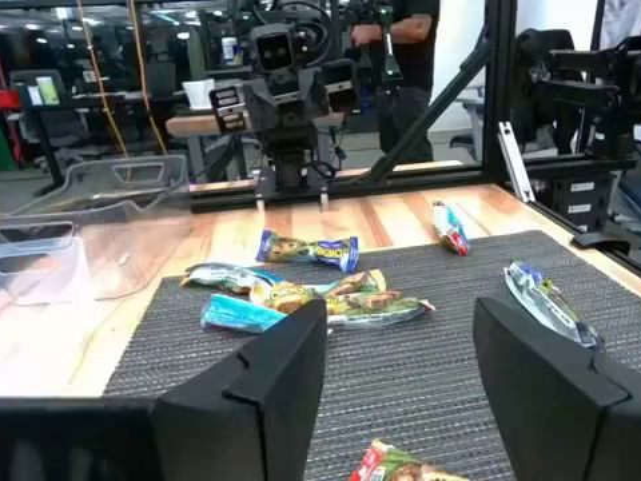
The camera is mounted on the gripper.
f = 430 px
The depth of the spot at (410, 328) is 39.4 centimetres.
The spot at (191, 60) lies at roughly 211.2 centimetres from the camera.
The distance between the camera and the spot at (297, 370) comes out to 7.7 centimetres.
From the viewpoint of this photo, the spot at (26, 163) is 474.5 centimetres away.
